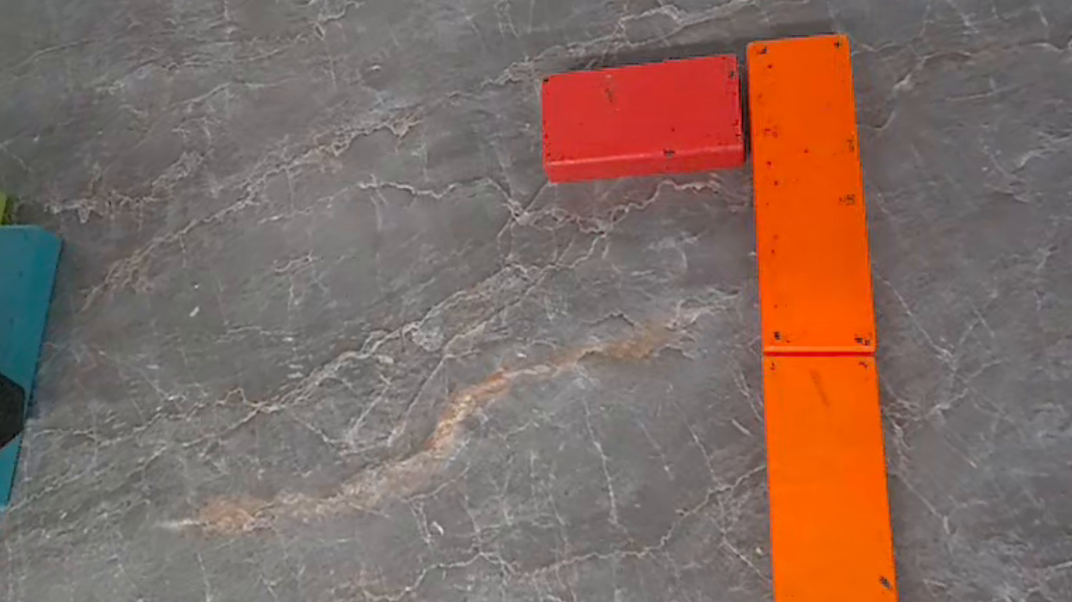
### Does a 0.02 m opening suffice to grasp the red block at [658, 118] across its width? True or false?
False.

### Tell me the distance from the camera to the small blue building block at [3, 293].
0.329 m.

